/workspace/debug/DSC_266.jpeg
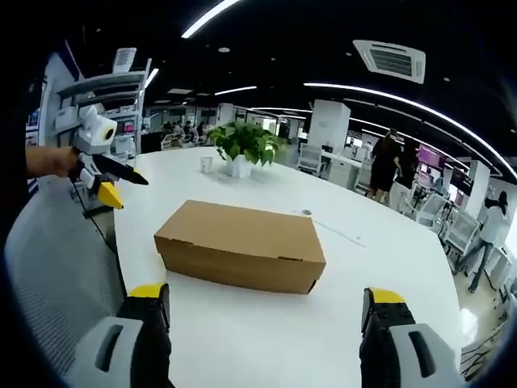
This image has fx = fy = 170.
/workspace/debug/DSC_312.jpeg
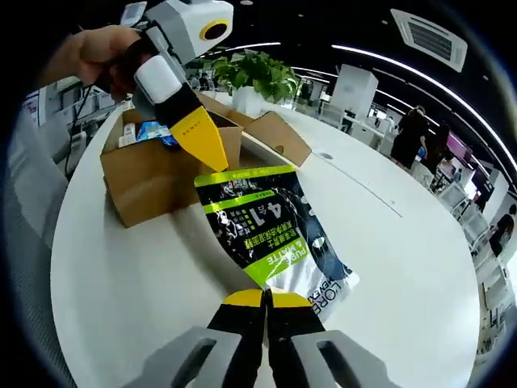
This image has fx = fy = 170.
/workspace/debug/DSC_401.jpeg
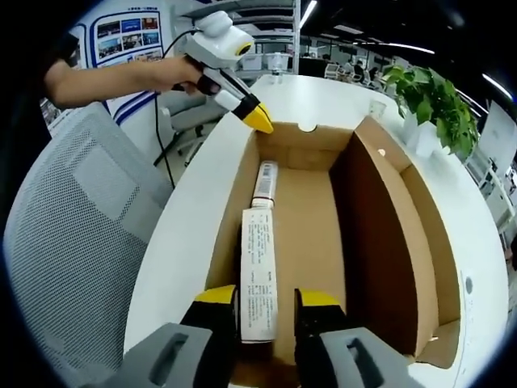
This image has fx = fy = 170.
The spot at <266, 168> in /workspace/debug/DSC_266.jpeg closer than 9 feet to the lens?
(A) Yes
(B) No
A
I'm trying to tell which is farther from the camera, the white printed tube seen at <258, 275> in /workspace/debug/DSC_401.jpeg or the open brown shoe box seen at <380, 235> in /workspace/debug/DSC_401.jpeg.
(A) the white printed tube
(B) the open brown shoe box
B
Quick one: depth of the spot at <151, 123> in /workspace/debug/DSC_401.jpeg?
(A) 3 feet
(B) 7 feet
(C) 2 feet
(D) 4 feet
D
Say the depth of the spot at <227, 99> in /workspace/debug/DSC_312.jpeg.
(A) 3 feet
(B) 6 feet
A
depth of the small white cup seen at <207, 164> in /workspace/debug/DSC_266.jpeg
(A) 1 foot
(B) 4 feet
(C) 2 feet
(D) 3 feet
D
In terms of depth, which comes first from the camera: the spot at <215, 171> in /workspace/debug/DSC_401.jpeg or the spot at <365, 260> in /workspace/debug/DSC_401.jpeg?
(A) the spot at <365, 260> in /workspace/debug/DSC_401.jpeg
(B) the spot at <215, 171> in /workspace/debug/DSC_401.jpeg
A
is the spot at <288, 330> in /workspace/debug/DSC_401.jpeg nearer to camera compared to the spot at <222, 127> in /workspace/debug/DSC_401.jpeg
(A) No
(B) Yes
B
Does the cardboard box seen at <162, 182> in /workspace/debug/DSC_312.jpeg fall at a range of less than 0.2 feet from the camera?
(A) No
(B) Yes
A
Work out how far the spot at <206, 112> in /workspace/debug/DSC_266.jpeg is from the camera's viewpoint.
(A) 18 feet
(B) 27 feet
A
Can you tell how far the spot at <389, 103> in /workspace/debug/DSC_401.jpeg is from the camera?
3 feet
